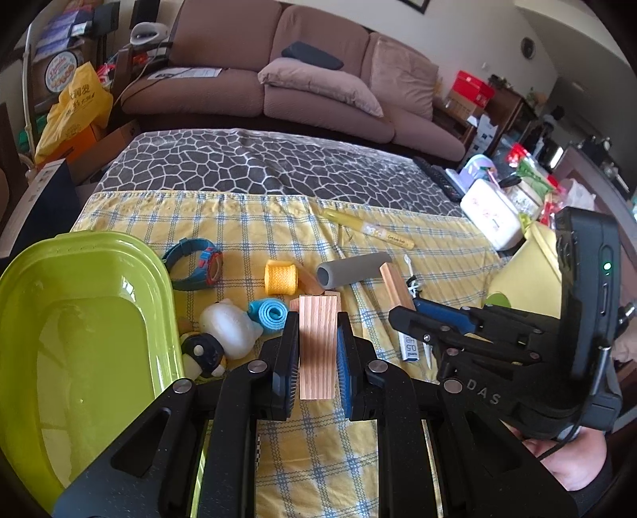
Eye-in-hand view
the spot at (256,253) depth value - 264 mm.
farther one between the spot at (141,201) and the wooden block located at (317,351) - The spot at (141,201).
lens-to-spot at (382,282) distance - 293 mm.
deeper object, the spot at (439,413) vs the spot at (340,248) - The spot at (340,248).
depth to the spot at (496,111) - 1612 mm.
